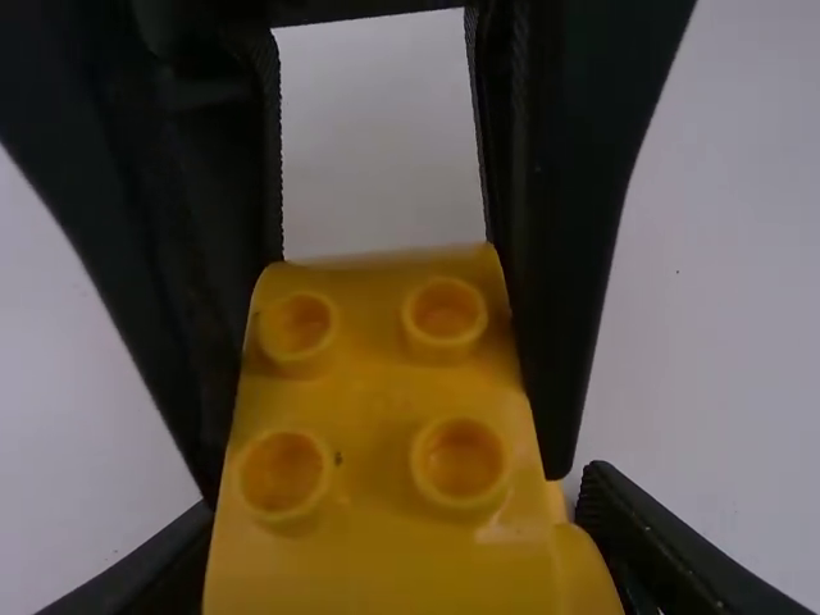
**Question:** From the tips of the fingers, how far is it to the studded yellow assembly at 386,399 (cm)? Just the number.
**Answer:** 4.8

